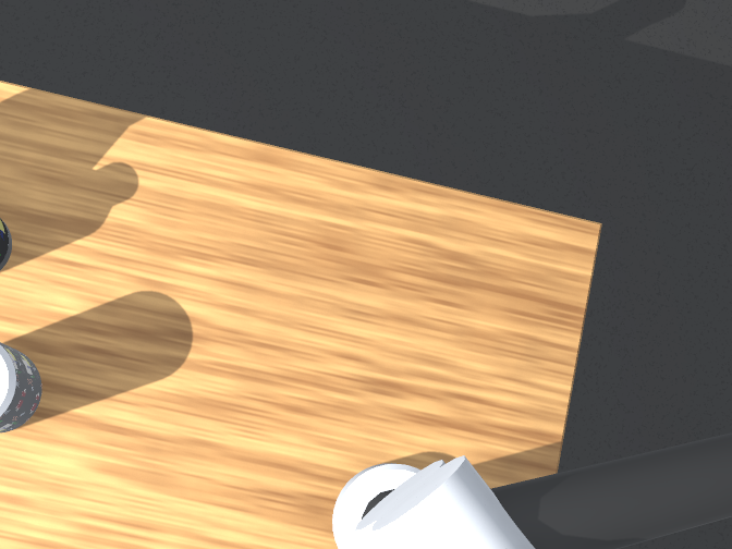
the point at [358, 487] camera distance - 87 cm
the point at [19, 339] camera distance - 89 cm
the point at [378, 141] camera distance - 168 cm
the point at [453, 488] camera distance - 63 cm
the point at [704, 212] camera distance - 173 cm
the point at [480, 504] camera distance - 64 cm
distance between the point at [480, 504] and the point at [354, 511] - 24 cm
